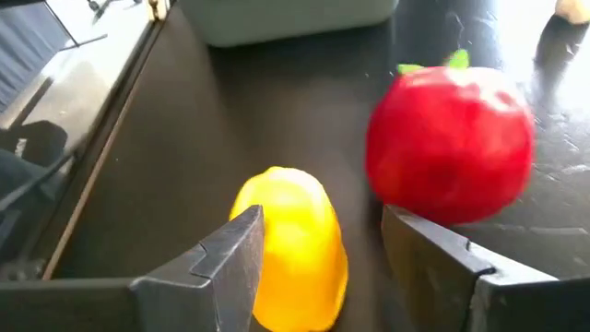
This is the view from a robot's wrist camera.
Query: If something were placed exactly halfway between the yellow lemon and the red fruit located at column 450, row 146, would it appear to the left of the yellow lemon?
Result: no
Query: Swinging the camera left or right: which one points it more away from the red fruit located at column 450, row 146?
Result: left
